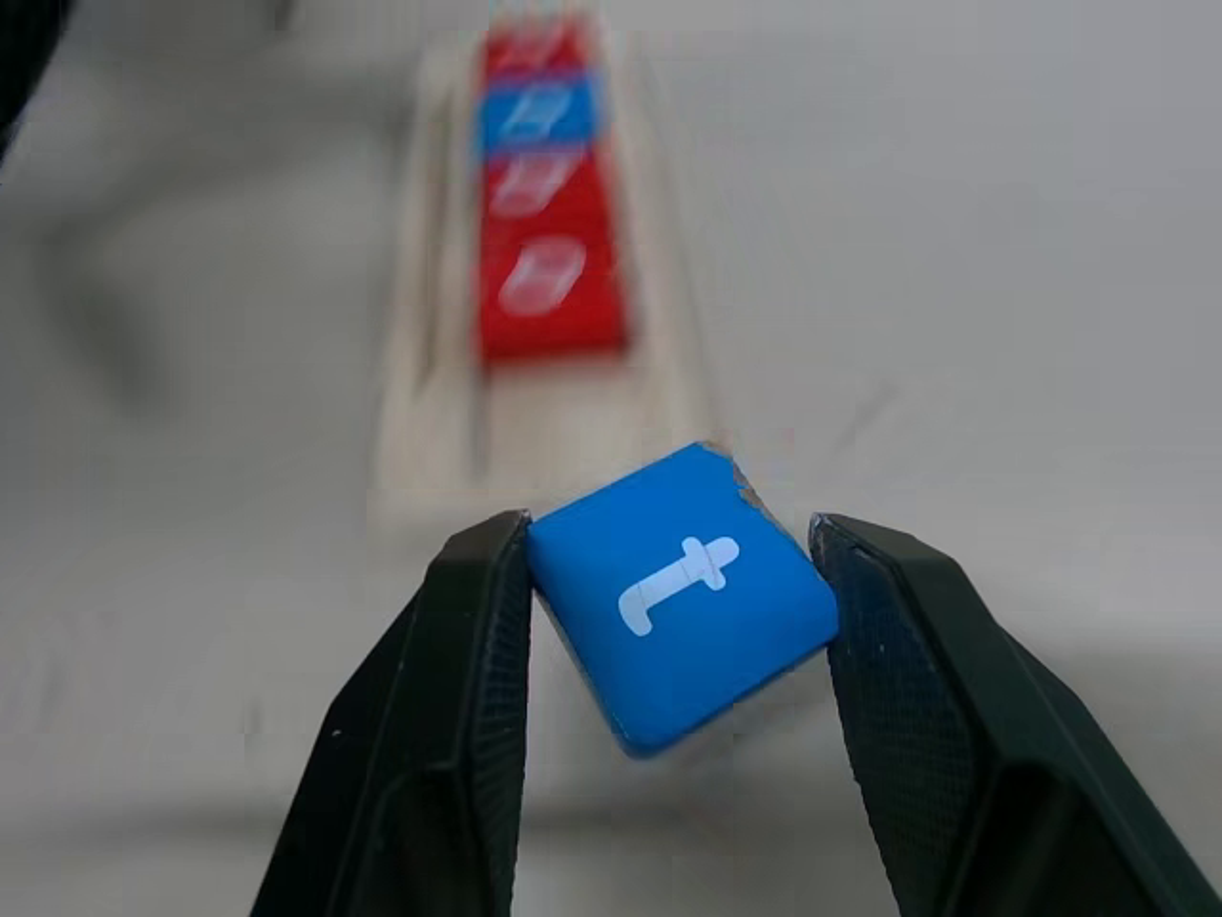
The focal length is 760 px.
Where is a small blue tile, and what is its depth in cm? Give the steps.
Pixel: (684, 600)
Edges: (615, 482), (743, 695)
Size in the image = √((743 - 615)² + (695 - 482)²) = 249 px
Real size ≈ 3.3 cm
Depth = focal length × real size / size in the image = 760 × 3.3 / 249 = 10.1 cm
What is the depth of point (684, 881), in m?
0.094
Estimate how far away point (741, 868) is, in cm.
9.5
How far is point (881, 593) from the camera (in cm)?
8.2
